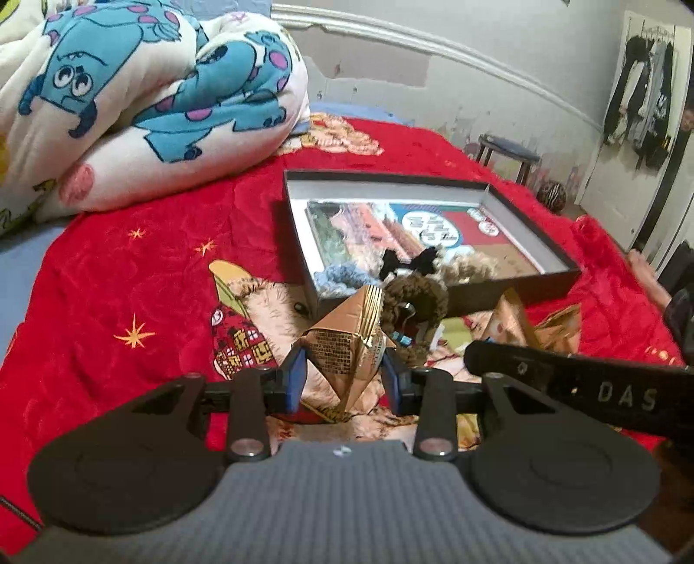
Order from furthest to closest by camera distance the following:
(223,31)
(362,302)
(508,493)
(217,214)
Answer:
(223,31) > (217,214) > (362,302) > (508,493)

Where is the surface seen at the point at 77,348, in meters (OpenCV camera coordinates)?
(-0.186, 0.051, 0.166)

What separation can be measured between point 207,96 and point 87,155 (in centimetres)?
17.9

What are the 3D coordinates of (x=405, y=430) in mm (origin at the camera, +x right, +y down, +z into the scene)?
(42, 102, 194)

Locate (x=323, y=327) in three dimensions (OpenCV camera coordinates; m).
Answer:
(-0.009, 0.023, 0.147)

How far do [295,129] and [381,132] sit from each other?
234 millimetres

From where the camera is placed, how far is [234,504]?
43 mm

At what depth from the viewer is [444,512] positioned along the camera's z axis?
0.041 metres

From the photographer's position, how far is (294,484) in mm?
49

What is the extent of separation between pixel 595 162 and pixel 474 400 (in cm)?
322.1

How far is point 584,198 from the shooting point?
2.323 m

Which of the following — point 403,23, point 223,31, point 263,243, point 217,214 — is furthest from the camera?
point 403,23

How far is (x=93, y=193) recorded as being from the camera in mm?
298

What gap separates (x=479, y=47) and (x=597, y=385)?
174.3 centimetres

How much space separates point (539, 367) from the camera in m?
0.105

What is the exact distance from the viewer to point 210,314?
238 millimetres

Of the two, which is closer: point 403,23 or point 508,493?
point 508,493

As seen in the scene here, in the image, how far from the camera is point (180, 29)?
1.095 feet

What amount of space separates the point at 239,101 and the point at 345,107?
69.7 cm

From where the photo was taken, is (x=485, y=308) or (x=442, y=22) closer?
(x=485, y=308)

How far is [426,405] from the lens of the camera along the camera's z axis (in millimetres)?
79

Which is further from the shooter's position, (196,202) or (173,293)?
(196,202)

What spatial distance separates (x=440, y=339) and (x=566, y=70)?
7.781 ft
